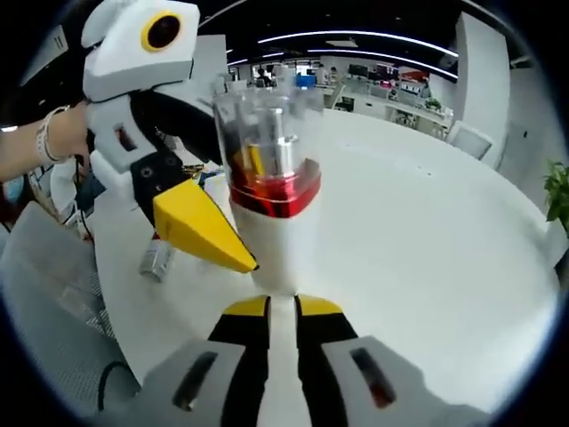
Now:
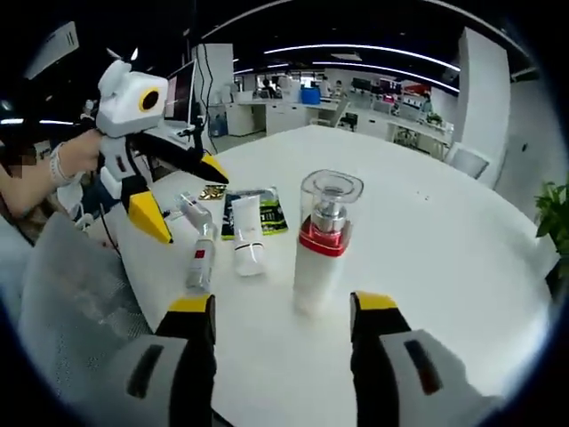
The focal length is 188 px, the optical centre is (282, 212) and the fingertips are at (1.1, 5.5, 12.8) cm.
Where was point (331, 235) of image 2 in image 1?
[277, 178]
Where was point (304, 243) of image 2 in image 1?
[240, 200]
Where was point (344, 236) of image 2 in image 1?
[304, 180]
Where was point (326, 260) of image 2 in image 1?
[277, 224]
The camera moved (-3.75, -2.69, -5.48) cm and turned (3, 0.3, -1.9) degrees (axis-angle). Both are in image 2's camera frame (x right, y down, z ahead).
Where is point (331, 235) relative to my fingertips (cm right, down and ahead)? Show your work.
Match in image 1: (277, 178)
Lens distortion: small
Without the rotation = (277, 178) rotated by (-3, -0.3, 1.9) degrees = (277, 188)
Shift in x = 277 - 331 = -54 px
Pixels from centre = 277 - 282 = -5 px
Depth = (focal length * move right - pixels from centre * move ahead) / shift = (188 * (-3.75) - (-5) * (-5.48)) / (-54) = (-705 - 27.4) / (-54) = -732.4 / (-54) = 13.6 cm
Right of the camera = (x - centre x) * depth / focal length = (331 - 282) * 13.6 / 188 = 3.5 cm
Down from the camera = (y - centre y) * depth / focal length = (235 - 212) * 13.6 / 188 = 1.7 cm
Offset = (right, down, depth) - fingertips = (3.5, 1.7, 13.6) - (1.1, 5.5, 12.8) = (2.4, -3.8, 0.8) cm
Between the fingers? no
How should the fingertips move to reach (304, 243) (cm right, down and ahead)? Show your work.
Match in image 1: (240, 200)
Lens distortion: small
Without the rotation = (240, 200) rotated by (-3, -0.3, 1.9) degrees = (239, 208)
Shift in x = 239 - 304 = -65 px
Pixels from centre = 239 - 282 = -43 px
Depth = (focal length * move right - pixels from centre * move ahead) / shift = (188 * (-3.75) - (-43) * (-5.48)) / (-65) = (-705 - 235.64) / (-65) = -940.64 / (-65) = 14.5 cm
Right of the camera = (x - centre x) * depth / focal length = (304 - 282) * 14.5 / 188 = 1.7 cm
Down from the camera = (y - centre y) * depth / focal length = (243 - 212) * 14.5 / 188 = 2.4 cm
Offset = (right, down, depth) - fingertips = (1.7, 2.4, 14.5) - (1.1, 5.5, 12.8) = (0.6, -3.1, 1.7) cm
Between the fingers? no
